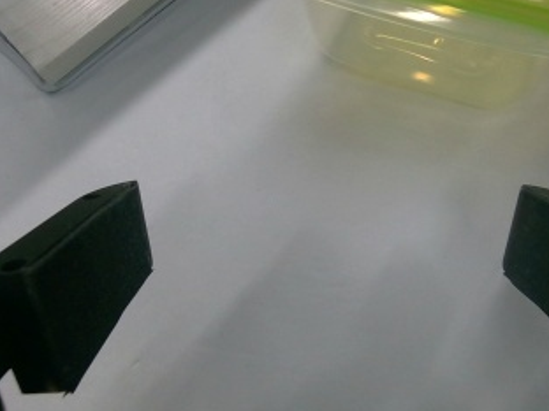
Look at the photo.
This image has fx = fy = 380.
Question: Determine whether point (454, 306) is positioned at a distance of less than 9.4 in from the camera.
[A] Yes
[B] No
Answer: A

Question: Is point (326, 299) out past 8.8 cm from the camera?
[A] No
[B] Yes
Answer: B

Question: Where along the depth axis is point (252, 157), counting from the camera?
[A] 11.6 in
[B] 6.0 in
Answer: B

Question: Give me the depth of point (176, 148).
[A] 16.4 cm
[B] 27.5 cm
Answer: A

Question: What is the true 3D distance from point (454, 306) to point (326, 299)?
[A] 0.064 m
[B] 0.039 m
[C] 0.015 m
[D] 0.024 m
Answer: B

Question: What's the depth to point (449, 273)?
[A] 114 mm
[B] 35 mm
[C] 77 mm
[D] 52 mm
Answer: A

